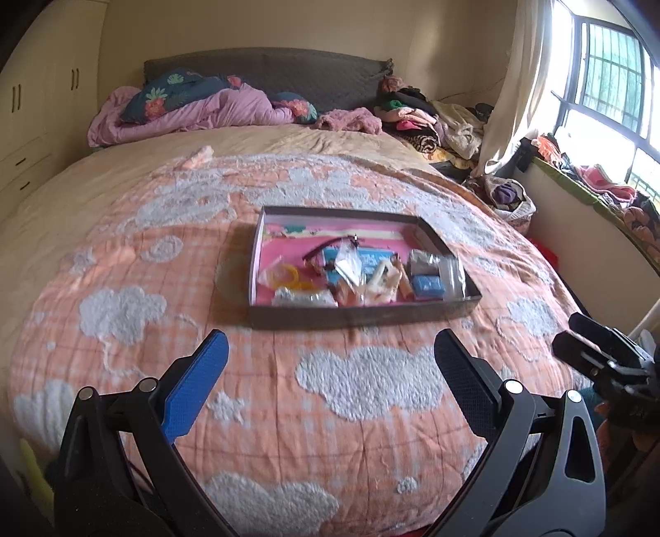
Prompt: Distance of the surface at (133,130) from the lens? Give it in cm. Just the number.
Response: 97.0

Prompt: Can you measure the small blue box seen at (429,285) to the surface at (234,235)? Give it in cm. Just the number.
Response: 30.6

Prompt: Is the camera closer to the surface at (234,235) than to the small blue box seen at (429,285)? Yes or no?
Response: no

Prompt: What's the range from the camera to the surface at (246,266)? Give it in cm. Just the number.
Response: 34.3

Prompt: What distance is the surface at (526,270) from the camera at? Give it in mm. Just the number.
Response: 433

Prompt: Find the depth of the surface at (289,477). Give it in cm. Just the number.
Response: 15.7

